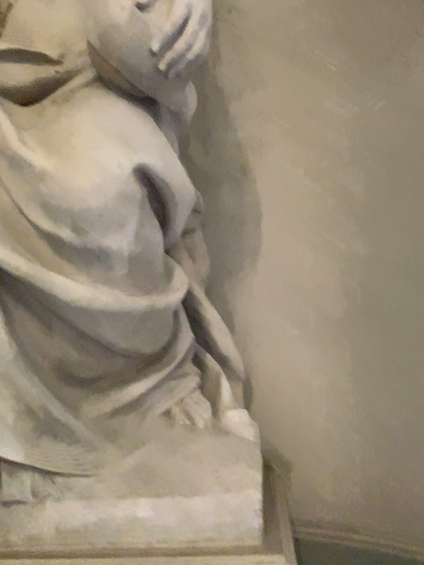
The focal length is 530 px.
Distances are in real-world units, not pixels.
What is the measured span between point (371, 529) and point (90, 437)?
120 centimetres

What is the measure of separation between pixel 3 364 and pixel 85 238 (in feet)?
1.27

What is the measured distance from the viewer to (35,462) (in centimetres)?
149

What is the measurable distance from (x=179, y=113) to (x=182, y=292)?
25.0 inches

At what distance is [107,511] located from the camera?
1466 mm

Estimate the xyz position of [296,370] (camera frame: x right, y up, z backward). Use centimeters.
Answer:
(36, -38, -230)

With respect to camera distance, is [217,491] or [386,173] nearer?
[217,491]

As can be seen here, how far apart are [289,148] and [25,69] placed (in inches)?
46.1

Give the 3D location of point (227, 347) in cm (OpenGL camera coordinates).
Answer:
(6, -26, -214)

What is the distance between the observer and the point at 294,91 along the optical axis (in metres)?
2.39

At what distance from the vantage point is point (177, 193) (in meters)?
1.64

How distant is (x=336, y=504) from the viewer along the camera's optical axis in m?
2.16

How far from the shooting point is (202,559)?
140cm

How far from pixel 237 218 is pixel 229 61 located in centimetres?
78

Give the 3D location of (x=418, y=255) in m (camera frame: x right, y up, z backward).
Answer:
(0.77, 0.10, -1.98)

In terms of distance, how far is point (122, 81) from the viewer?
62.5 inches

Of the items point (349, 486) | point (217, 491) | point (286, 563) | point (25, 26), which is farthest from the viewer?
point (349, 486)

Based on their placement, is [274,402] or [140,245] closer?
[140,245]

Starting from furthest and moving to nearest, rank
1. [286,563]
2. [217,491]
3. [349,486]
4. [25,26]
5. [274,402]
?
[274,402] > [349,486] > [25,26] > [217,491] > [286,563]

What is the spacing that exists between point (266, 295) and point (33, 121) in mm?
1252

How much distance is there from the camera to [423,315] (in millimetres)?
1961

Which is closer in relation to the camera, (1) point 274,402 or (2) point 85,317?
(2) point 85,317

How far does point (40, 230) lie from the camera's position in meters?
1.46
